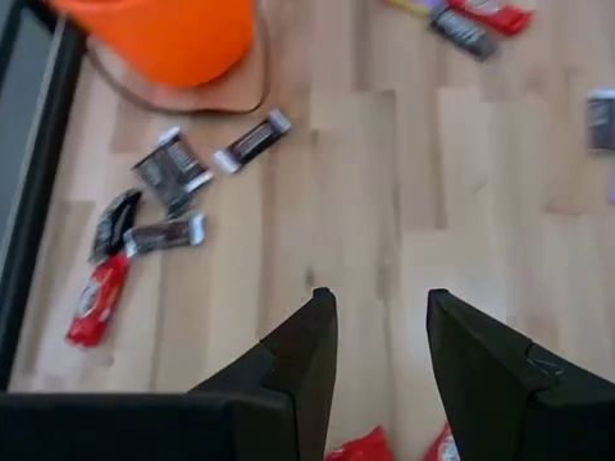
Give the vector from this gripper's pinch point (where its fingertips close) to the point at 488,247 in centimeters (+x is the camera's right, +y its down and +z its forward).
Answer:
(14.5, -0.4, 25.6)

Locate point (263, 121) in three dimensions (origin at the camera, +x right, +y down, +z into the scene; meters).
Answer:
(-0.045, -0.114, 0.441)

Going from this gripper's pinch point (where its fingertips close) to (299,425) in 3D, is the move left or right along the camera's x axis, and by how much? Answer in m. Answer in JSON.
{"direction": "left", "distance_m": 0.021}

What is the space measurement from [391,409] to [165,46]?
0.379 m

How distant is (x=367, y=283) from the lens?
37.4 centimetres

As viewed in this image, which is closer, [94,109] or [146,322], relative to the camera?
[146,322]

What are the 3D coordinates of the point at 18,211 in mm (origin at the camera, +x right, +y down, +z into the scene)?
(-291, -19, 445)

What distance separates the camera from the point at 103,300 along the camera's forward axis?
1.310 ft

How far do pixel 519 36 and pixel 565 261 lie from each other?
0.813 ft

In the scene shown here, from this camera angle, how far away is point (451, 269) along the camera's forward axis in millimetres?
364

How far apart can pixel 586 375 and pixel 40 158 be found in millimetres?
527

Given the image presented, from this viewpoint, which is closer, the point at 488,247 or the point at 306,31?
the point at 488,247

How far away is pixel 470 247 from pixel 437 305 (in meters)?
0.295

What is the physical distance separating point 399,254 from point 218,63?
0.273 m

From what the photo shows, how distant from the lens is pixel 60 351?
15.99 inches

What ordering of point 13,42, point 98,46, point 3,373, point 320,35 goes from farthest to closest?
point 13,42
point 98,46
point 320,35
point 3,373

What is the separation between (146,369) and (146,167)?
19.9 centimetres

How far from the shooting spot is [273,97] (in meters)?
0.451

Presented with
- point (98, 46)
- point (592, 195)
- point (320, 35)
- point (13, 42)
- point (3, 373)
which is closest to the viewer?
point (592, 195)

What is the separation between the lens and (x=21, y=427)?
0.038m

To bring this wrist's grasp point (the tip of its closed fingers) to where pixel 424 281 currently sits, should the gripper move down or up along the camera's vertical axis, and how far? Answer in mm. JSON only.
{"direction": "down", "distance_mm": 25}

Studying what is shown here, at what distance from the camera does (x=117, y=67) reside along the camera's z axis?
0.496 meters

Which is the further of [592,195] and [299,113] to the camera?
[299,113]

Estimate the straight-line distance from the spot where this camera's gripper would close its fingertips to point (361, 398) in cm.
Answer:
26.9

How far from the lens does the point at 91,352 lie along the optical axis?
0.401 meters

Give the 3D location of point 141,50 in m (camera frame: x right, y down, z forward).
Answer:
(-0.152, -0.166, 0.398)

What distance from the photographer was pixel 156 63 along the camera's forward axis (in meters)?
0.419
